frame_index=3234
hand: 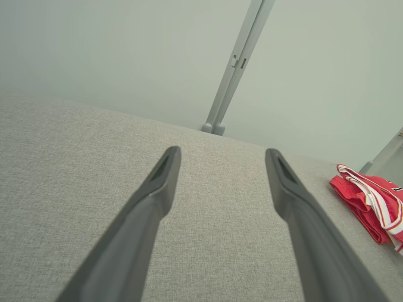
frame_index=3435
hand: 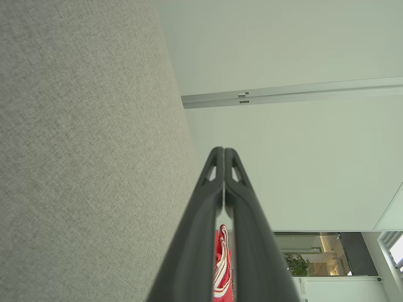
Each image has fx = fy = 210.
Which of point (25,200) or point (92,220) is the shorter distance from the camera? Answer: point (25,200)
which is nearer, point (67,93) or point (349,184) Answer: point (67,93)
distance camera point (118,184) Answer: roughly 21.1 centimetres
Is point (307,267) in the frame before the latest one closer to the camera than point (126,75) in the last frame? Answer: yes
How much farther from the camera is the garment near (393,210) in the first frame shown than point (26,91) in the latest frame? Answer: 21.3 centimetres
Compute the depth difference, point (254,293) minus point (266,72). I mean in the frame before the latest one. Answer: roughly -50.4 centimetres
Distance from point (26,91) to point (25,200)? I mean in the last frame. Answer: roughly 6.6 centimetres
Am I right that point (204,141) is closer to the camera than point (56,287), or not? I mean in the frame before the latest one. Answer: no
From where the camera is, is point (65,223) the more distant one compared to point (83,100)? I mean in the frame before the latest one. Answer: no
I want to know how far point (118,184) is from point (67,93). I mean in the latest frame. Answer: roughly 9.3 centimetres
